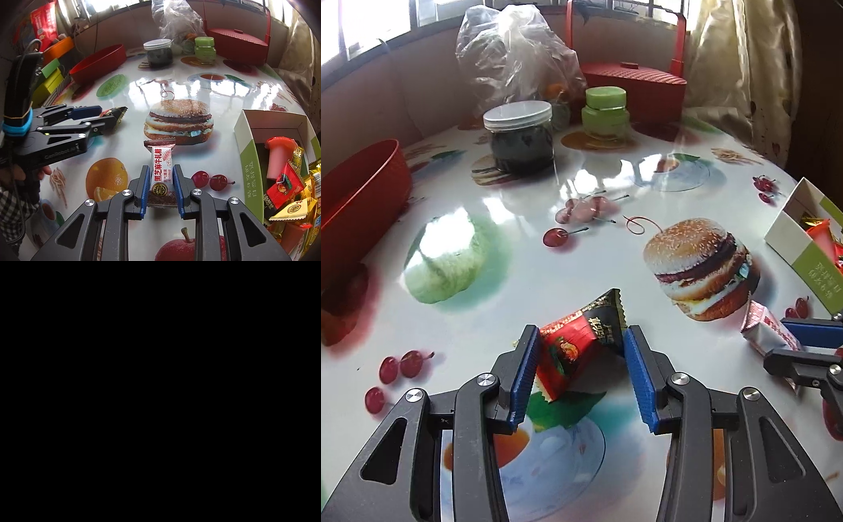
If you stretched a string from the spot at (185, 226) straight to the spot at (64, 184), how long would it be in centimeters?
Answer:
18.4 centimeters
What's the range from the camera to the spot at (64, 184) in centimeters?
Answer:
14.3 centimeters
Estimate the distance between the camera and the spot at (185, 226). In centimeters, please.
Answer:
9.6 centimeters
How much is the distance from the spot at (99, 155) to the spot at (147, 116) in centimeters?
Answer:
9.1 centimeters
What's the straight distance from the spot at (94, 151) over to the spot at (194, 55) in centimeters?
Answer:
34.3 centimeters
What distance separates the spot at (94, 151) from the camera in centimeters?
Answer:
16.4 centimeters
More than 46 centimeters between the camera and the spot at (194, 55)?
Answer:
no
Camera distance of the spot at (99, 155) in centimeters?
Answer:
15.8 centimeters
